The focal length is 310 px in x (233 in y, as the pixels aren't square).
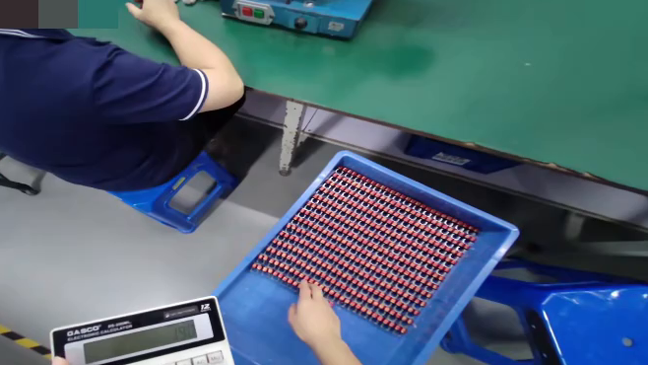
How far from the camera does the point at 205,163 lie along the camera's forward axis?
2.946 ft

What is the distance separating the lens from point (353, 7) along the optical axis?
1.933ft

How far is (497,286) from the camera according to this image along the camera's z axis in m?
1.04

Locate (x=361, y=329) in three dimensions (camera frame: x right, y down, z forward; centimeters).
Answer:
(6.4, 36.6, 60.3)

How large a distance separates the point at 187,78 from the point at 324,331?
537mm

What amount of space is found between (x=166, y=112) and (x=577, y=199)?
1387 millimetres

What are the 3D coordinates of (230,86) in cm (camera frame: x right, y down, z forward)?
(-16.1, -22.1, 51.7)

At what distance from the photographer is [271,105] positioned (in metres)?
1.20

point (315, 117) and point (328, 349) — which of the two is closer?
point (328, 349)

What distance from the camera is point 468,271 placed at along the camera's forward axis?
26.76 inches

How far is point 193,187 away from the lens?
1190mm

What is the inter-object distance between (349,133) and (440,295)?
2.544 ft

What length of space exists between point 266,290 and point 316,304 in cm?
13.7

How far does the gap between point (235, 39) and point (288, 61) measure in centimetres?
13.5

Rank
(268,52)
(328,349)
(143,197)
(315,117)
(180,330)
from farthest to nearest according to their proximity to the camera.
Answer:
(315,117) → (143,197) → (268,52) → (328,349) → (180,330)

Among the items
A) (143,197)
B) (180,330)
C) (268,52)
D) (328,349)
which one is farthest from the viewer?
(143,197)

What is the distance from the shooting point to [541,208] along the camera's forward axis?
4.597 feet

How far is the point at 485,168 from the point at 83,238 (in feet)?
5.23

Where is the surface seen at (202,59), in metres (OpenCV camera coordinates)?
(-0.203, -0.276, 0.494)

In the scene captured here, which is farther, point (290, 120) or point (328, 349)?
point (290, 120)

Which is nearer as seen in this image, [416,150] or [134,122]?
[134,122]

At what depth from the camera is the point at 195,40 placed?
511 millimetres

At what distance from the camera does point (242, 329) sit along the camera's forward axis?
1.818 ft
